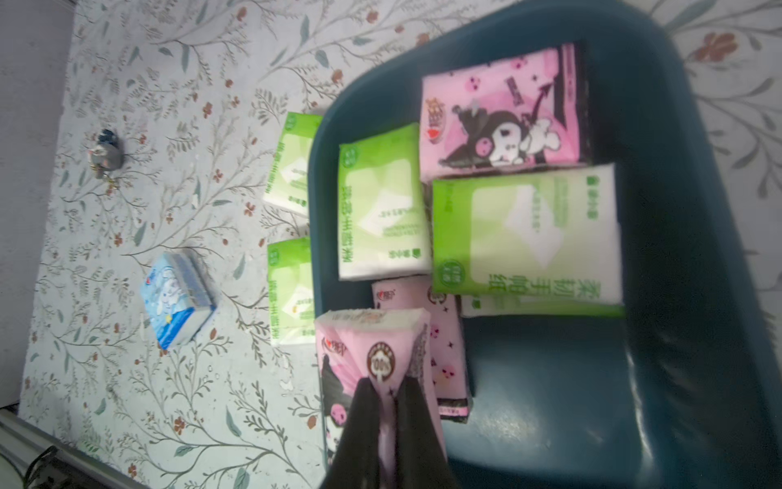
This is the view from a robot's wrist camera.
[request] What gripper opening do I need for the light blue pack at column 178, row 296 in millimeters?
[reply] 61mm
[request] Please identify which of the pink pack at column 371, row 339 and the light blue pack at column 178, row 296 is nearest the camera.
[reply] the pink pack
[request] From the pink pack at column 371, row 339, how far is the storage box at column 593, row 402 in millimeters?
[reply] 130mm
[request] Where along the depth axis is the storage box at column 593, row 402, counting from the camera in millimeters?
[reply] 144mm
